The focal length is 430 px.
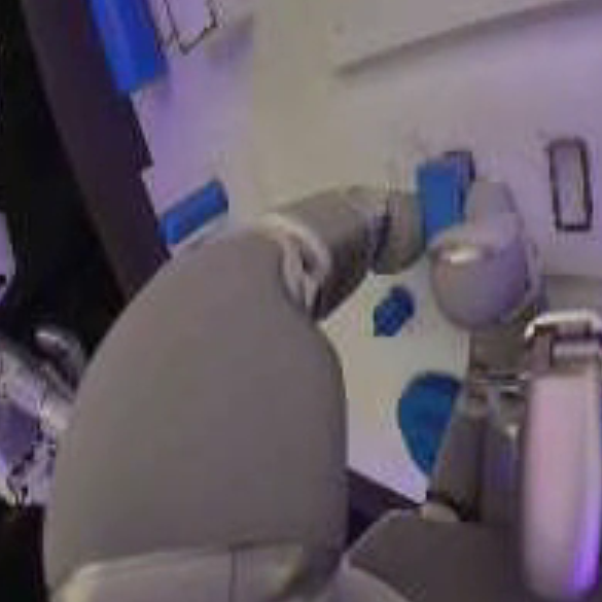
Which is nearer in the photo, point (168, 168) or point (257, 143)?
point (257, 143)

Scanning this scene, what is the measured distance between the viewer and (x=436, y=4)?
0.337 feet

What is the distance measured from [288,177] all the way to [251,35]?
53 millimetres

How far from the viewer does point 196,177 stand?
25.0cm

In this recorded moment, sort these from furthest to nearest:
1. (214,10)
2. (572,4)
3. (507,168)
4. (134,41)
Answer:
(134,41) > (214,10) > (507,168) > (572,4)

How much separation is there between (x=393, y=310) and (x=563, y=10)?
115 mm

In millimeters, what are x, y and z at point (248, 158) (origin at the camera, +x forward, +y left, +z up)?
(205, 27, 56)

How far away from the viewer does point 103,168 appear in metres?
0.371

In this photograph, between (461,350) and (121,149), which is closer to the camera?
(461,350)

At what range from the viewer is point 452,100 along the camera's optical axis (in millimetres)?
117

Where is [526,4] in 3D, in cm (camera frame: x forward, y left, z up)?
(8.5, -5.4, 6.1)

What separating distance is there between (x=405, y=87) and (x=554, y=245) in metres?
0.063

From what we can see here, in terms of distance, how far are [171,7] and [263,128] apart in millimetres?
68

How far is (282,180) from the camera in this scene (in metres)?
0.193

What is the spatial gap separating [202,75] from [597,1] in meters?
0.184

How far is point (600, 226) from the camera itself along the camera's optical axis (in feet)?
0.318

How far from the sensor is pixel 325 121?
6.26 inches

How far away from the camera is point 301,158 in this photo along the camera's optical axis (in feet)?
0.583

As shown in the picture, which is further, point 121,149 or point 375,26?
point 121,149

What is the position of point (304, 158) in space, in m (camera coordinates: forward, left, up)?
(0.176, 0.000, 0.048)

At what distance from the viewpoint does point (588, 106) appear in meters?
0.088

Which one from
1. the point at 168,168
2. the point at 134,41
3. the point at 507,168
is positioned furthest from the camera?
the point at 168,168

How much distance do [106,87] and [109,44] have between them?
110 millimetres
